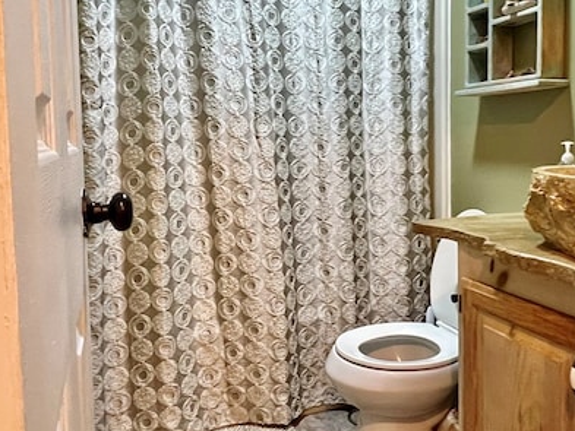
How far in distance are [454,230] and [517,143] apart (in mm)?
673

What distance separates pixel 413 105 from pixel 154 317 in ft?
4.19

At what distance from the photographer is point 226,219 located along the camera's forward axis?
2116 mm

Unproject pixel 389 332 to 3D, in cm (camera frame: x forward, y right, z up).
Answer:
(207, 37, -41)

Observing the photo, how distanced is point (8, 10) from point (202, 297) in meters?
1.89

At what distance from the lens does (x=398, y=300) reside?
2.40 metres

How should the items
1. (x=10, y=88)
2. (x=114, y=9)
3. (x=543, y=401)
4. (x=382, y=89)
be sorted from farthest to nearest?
(x=382, y=89)
(x=114, y=9)
(x=543, y=401)
(x=10, y=88)

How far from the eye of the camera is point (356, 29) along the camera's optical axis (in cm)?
222

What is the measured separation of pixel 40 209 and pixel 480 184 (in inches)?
77.3

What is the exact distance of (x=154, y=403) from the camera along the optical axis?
2136mm

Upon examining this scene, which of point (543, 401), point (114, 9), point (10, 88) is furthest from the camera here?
point (114, 9)

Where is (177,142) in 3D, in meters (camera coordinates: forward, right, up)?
(2.02, -0.38, 0.26)

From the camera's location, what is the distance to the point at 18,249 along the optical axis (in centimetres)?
30

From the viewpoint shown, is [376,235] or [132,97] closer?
[132,97]

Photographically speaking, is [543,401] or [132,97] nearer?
[543,401]

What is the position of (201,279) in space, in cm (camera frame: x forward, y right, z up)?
(212, -30, -23)

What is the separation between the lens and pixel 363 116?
2.27 metres

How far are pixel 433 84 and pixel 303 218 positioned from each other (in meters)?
0.79

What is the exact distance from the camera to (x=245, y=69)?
206cm

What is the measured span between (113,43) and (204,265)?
0.82 m

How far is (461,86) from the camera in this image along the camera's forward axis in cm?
218

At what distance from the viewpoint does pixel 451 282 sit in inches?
81.1

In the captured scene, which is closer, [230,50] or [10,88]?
[10,88]
